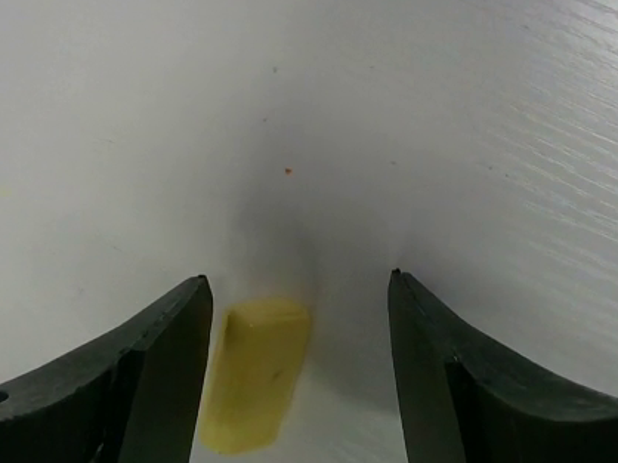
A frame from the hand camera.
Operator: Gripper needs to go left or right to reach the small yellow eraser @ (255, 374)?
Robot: Left.
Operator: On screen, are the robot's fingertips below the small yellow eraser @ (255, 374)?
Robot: No.
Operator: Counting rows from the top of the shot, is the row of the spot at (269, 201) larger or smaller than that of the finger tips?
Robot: Smaller.
